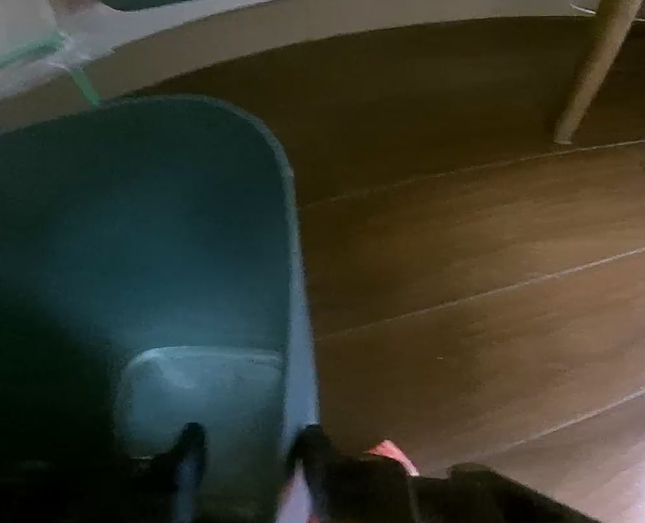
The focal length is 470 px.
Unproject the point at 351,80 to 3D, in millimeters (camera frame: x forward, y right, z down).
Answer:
(565, 41, -225)

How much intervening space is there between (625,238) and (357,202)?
0.306m

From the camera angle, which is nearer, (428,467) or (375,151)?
(428,467)

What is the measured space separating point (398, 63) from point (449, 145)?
5.81 inches

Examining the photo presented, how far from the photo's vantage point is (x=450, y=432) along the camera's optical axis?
14.97 inches

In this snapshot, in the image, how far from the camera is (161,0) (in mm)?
280

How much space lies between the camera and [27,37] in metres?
0.265

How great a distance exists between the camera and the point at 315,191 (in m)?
0.495

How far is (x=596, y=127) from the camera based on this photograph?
52.4 centimetres

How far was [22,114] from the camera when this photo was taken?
1.889 ft

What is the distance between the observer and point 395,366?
16.09 inches

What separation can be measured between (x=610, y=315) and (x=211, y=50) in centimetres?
57.8

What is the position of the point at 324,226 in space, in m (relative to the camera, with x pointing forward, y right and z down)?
(0.475, 0.002, -0.035)

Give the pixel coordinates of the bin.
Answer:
(70, 285)

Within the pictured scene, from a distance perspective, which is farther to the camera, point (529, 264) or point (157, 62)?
point (157, 62)

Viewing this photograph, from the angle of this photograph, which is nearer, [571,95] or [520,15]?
[571,95]

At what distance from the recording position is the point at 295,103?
1.817 ft

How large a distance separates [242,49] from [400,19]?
0.750ft
